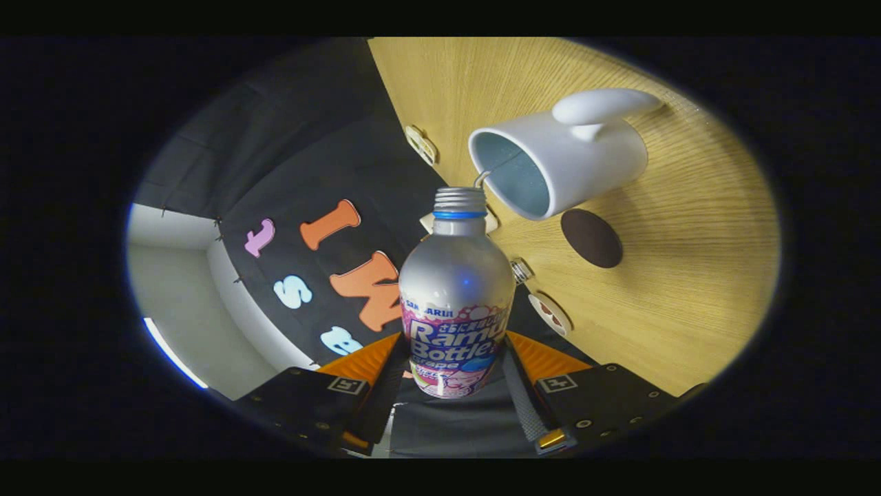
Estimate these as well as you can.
Prompt: Test: the bottle width greater than 0.1 m?
Response: no

Prompt: Of the dark brown round coaster and the bottle, which is a longer way from the camera?
Response: dark brown round coaster

